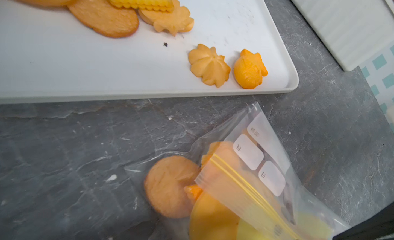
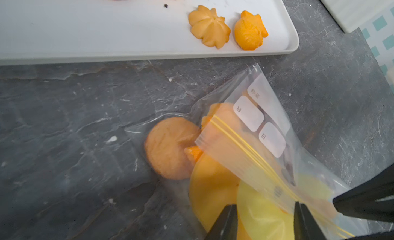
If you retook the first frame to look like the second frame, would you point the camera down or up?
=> Down
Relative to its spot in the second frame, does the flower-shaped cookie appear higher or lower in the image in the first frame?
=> Lower
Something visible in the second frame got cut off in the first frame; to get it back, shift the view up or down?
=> Down
